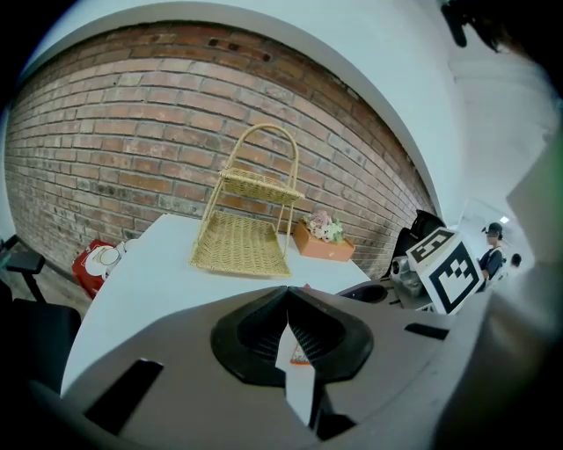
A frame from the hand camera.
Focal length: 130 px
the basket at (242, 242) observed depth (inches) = 15.4
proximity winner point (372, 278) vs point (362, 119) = point (362, 119)
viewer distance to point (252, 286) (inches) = 11.2
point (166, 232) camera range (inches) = 12.4
